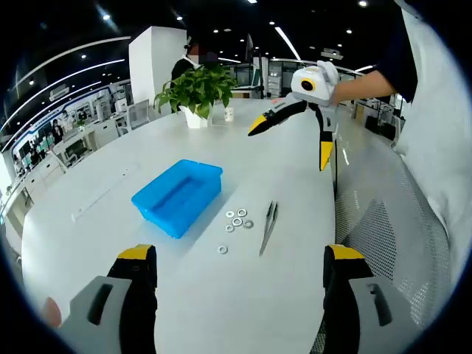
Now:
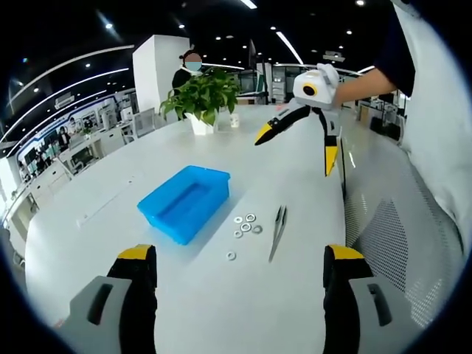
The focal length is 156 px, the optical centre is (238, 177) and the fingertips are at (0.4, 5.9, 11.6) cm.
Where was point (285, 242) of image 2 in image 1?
[275, 237]
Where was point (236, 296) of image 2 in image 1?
[228, 290]
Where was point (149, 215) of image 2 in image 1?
[143, 209]
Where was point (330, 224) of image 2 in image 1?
[322, 222]
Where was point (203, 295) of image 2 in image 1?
[196, 288]
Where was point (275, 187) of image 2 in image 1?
[267, 182]
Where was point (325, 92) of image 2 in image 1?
[324, 88]
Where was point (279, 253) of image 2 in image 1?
[269, 248]
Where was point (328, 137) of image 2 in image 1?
[324, 133]
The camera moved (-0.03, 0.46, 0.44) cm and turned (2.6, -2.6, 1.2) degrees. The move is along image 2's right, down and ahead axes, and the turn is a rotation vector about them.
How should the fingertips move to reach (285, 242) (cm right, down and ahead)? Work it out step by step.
In image 1: (275, 237)
Lens distortion: small
With the camera's turn undone = (275, 237) rotated by (-2.6, 2.6, -1.2) degrees = (285, 245)
Parallax in y = 245 - 242 = 3 px, too small to triangulate
Depth: about 23.0 cm
Right of the camera: about 7.6 cm
Down from the camera: about 10.5 cm
From the fingertips = (right, down, depth) - fingertips = (7.6, 10.5, 23.0) - (0.4, 5.9, 11.6) = (7.2, 4.6, 11.4) cm
Between the fingers? no
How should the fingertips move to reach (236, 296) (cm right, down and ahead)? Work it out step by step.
In image 1: (228, 290)
Lens distortion: too large to triangulate
Depth: about 16.1 cm
Right of the camera: about -0.3 cm
Down from the camera: about 15.6 cm
From the fingertips = (right, down, depth) - fingertips = (-0.3, 15.6, 16.1) - (0.4, 5.9, 11.6) = (-0.7, 9.7, 4.5) cm
Between the fingers? no
